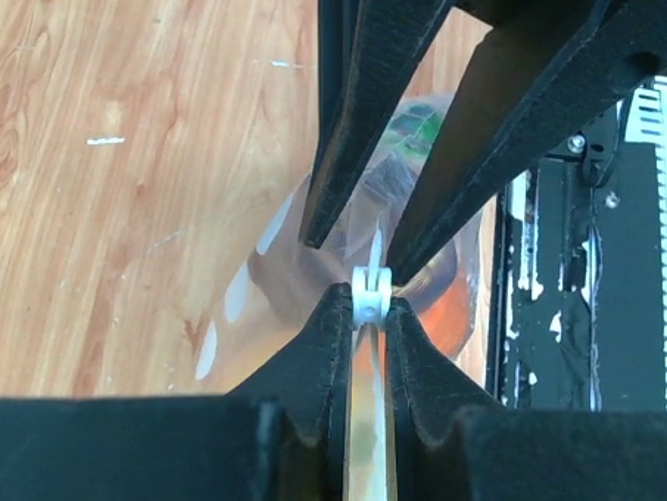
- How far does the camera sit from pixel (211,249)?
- 41.4 cm
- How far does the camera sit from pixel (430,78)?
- 45.1 cm
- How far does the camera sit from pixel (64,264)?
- 41.0 cm
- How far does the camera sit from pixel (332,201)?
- 13.5 cm
